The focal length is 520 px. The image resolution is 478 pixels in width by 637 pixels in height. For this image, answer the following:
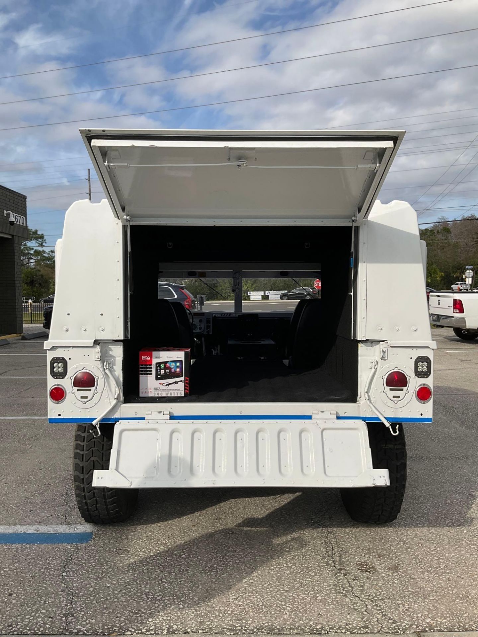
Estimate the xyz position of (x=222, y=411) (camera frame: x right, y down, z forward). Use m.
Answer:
(-0.11, 0.60, 3.40)

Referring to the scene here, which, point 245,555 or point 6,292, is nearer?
point 245,555

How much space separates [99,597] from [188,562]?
1.88 feet

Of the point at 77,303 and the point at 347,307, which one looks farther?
the point at 347,307

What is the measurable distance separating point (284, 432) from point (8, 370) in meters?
9.12

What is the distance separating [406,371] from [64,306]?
2.21 meters

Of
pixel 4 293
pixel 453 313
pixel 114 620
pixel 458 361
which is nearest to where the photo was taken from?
pixel 114 620

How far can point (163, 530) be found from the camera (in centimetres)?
361

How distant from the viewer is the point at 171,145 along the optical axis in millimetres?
2826

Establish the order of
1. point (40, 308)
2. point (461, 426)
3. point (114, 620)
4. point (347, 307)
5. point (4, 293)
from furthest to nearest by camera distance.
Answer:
point (40, 308) → point (4, 293) → point (461, 426) → point (347, 307) → point (114, 620)

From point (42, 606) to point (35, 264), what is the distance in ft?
197

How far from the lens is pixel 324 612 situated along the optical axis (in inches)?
105

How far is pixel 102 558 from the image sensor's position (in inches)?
126

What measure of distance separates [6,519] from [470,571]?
3.12 metres

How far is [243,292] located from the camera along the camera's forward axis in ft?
23.5

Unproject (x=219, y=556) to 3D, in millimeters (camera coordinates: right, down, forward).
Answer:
(-122, 1474, 3248)

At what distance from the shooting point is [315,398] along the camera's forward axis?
3.59 m

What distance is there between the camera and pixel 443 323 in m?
14.9

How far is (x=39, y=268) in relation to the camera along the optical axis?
5447cm

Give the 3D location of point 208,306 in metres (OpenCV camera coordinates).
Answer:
(-0.44, -0.18, 7.59)

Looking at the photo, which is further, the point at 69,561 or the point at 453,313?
the point at 453,313

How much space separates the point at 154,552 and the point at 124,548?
0.21m

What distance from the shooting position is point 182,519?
3.80 m
